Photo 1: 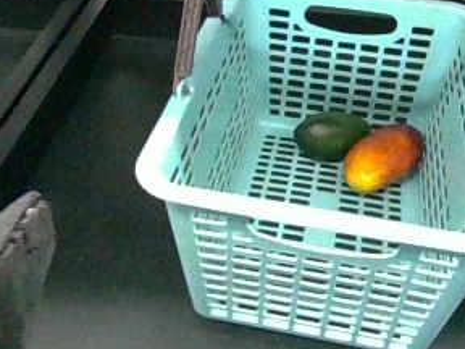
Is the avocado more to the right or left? right
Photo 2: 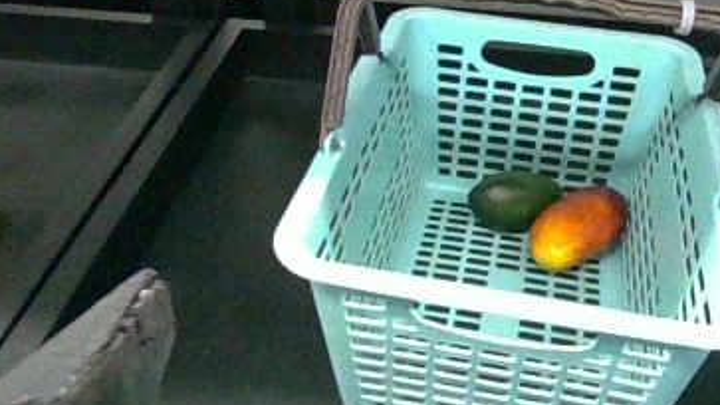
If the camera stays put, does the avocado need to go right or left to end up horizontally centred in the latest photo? left
